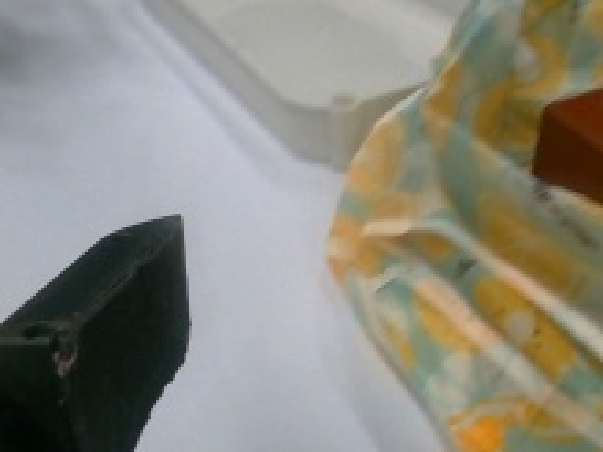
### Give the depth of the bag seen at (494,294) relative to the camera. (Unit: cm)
21.4

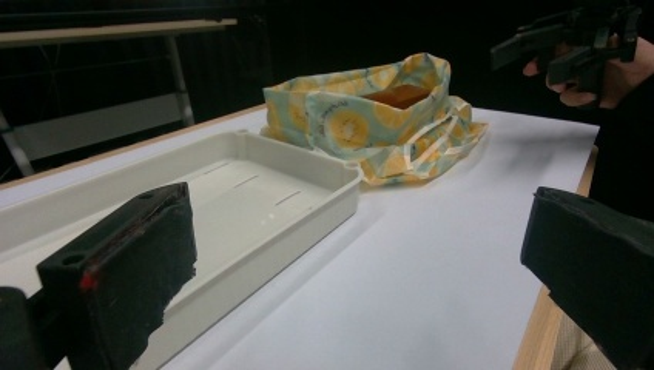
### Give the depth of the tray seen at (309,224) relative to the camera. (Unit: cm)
25.8

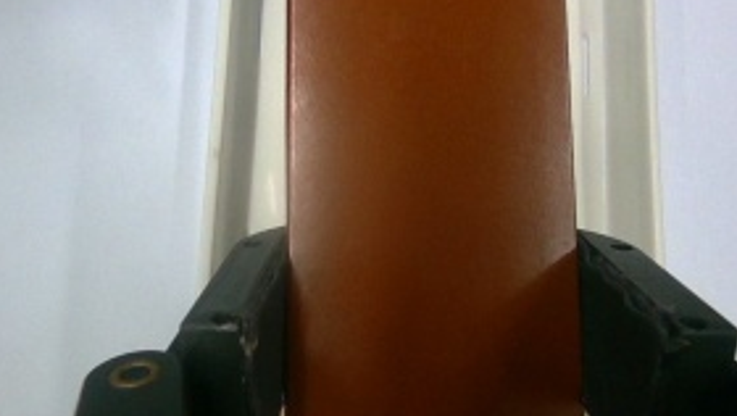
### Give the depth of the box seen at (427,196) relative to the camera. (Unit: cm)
8.1

